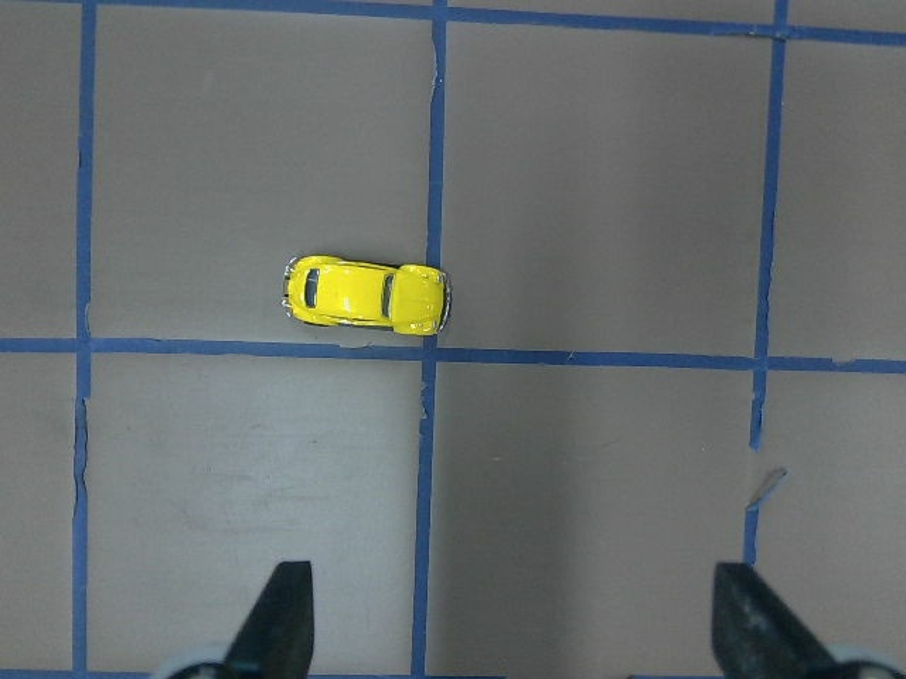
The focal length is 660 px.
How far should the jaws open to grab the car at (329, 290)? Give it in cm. 4.3 centimetres, roughly.
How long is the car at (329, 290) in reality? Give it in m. Roughly 0.112 metres at its longest.
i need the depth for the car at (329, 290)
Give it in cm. I'd estimate 43.5 centimetres.
